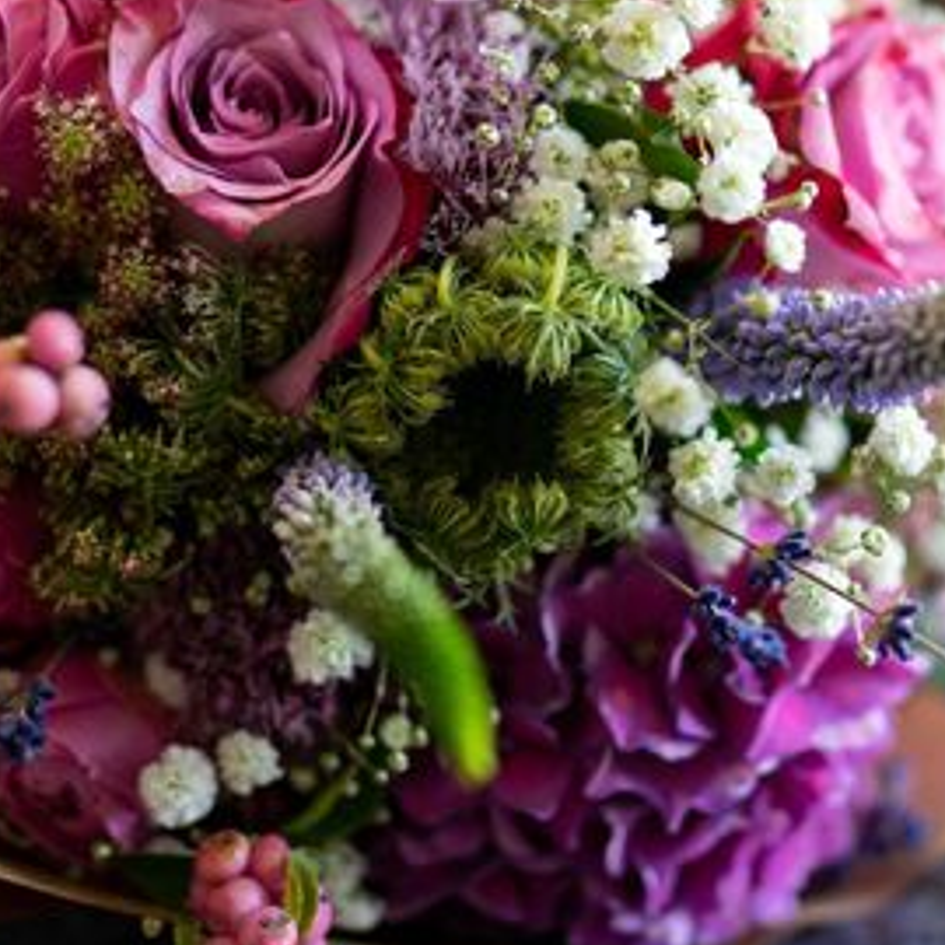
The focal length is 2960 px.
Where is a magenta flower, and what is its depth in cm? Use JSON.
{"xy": [645, 778], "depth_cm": 42.4}
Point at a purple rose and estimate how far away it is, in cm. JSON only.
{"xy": [271, 138], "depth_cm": 39.8}
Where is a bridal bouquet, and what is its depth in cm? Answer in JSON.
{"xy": [376, 306], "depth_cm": 40.2}
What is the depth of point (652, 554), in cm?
42.2
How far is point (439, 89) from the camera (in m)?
0.404
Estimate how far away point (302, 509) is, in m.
0.387
